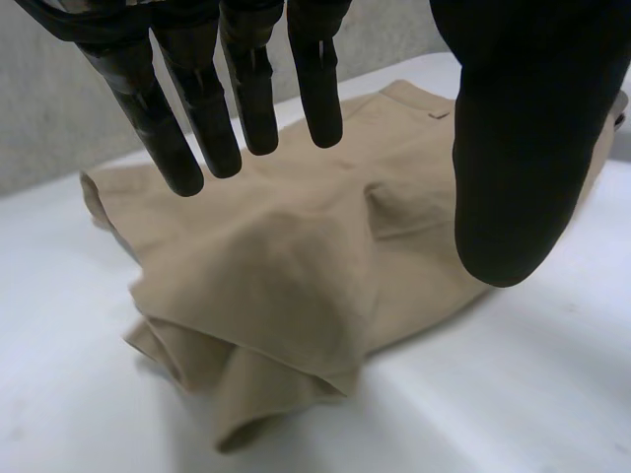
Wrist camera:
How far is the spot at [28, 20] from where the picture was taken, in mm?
589 mm.
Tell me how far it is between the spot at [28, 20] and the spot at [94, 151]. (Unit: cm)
20.9 cm.
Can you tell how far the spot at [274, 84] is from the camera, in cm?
82.0 cm.
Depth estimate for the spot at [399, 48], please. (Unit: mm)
946 mm.
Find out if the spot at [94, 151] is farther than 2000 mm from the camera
No.
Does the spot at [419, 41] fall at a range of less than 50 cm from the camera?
No.
